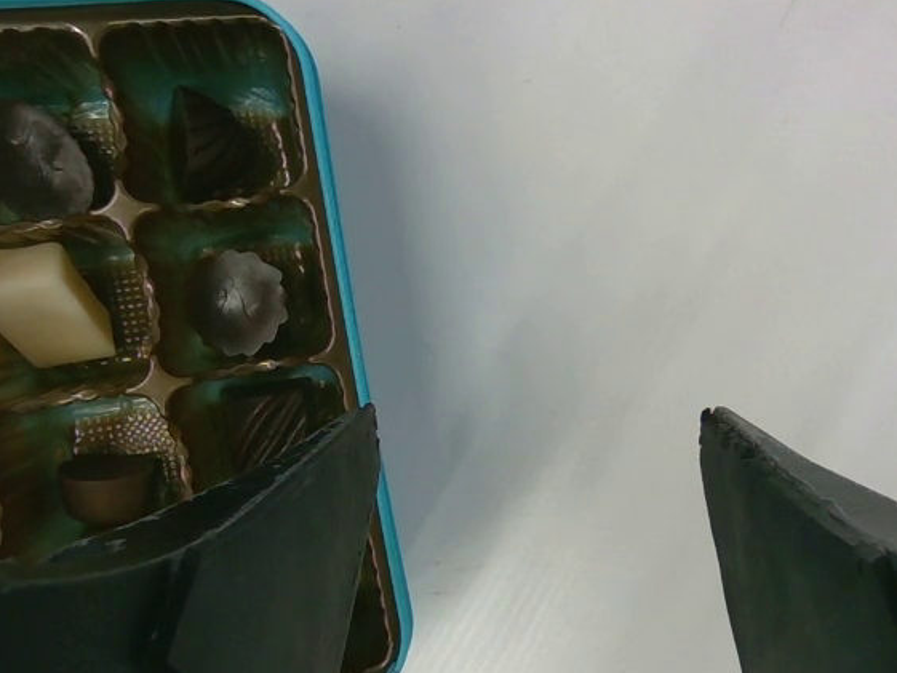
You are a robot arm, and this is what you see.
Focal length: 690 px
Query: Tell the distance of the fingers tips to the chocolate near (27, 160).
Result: 14.1 centimetres
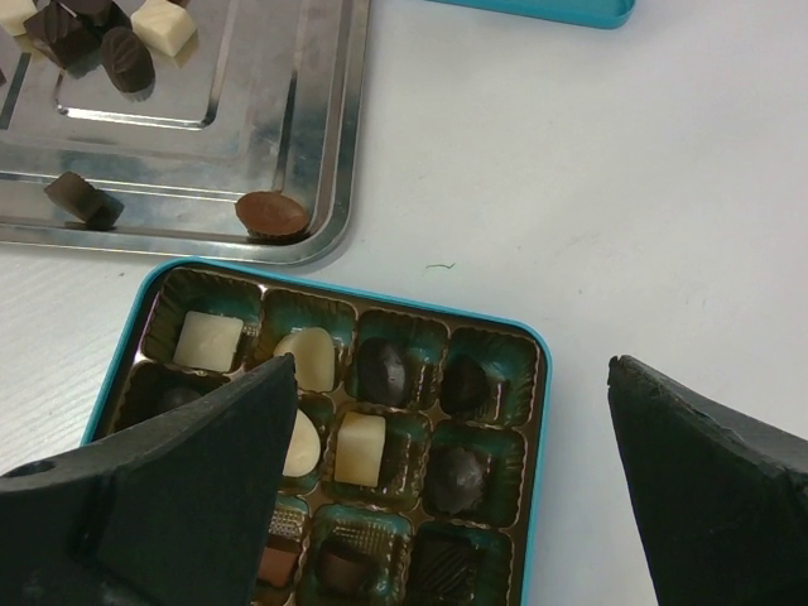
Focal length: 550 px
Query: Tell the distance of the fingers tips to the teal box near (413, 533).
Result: 13.3 centimetres
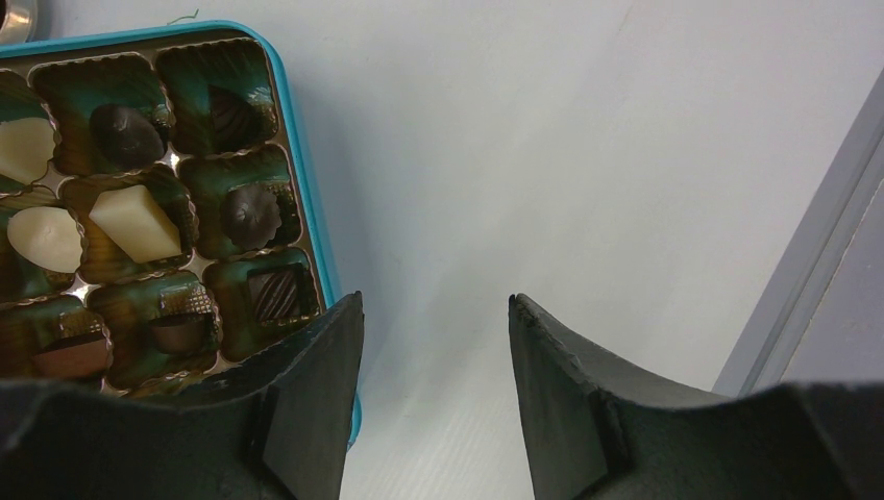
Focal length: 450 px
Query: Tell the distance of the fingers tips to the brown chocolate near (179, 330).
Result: 10.5 centimetres
